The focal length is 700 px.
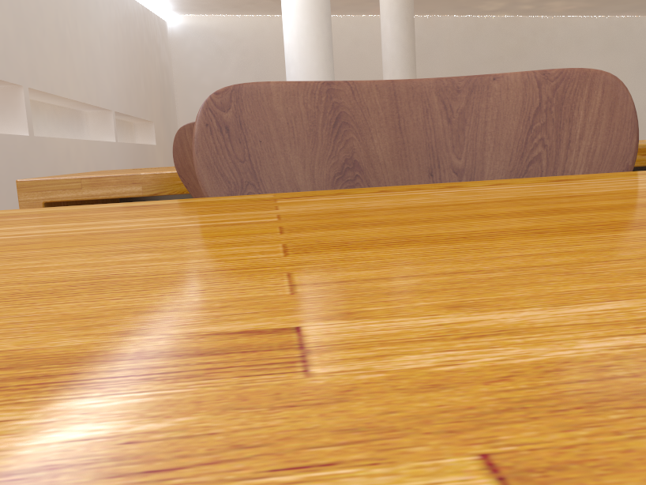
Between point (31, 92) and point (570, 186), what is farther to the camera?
point (31, 92)

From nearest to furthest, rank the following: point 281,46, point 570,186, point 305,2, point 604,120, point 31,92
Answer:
point 570,186, point 604,120, point 31,92, point 305,2, point 281,46

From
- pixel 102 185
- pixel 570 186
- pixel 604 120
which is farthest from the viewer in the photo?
pixel 102 185

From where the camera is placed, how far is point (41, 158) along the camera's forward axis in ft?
13.1

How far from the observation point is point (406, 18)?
870 centimetres

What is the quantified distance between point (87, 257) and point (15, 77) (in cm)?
389

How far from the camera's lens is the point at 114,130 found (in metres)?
5.98

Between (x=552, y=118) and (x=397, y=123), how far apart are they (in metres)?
0.14

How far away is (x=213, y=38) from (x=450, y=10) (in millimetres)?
3441

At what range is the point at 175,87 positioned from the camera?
33.7ft

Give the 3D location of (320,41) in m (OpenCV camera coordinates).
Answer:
(-0.02, -1.72, 6.04)

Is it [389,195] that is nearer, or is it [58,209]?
[389,195]

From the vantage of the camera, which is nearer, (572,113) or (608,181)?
(608,181)

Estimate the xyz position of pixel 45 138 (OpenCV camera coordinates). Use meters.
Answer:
(-1.59, -0.60, 4.10)

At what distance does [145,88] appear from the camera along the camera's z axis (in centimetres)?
774

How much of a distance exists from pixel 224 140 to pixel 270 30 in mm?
10156

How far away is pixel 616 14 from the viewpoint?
1054 cm

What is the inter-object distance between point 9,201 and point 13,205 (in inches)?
2.0

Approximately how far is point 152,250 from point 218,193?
0.39 metres

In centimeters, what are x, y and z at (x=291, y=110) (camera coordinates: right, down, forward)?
(-3, -11, 60)

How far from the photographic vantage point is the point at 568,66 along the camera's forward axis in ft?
35.0

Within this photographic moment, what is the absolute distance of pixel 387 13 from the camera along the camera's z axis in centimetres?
872

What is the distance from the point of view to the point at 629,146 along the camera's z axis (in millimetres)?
614
